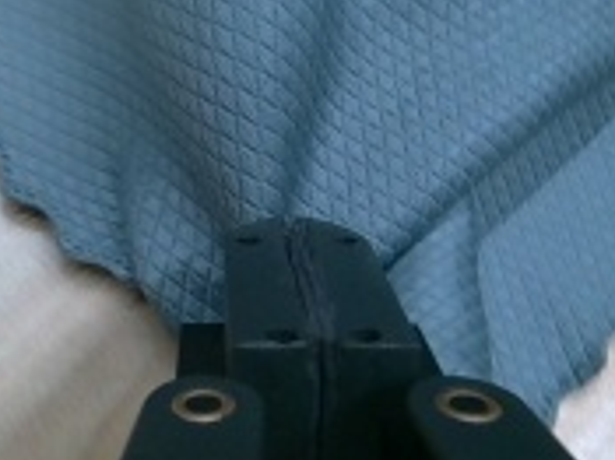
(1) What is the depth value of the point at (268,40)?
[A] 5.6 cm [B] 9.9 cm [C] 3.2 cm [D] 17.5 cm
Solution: B
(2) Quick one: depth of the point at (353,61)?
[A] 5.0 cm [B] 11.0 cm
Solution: B
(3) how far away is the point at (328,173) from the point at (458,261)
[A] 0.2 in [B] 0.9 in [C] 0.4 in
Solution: B
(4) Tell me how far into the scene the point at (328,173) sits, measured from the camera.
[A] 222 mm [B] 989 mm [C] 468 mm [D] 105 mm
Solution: D
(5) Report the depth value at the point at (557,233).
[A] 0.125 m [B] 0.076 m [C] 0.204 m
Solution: A
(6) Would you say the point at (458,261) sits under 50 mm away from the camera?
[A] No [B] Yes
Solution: A
